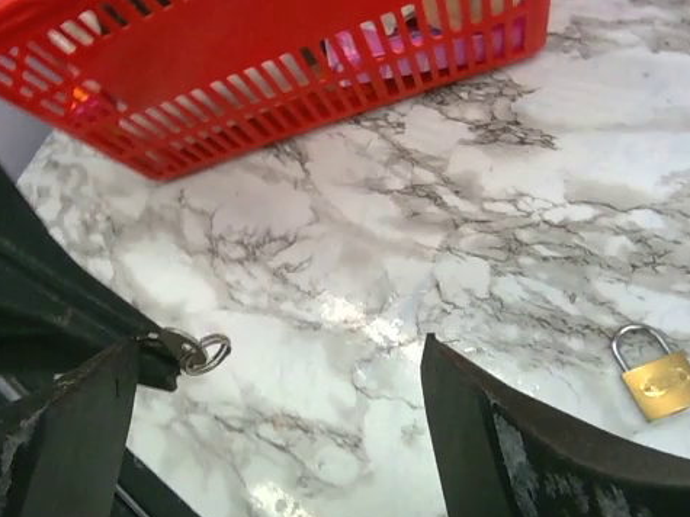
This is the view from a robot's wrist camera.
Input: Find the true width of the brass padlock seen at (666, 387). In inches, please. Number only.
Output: 1.4
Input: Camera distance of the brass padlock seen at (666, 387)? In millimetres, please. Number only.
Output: 329
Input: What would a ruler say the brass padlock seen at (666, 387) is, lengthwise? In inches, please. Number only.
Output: 2.3
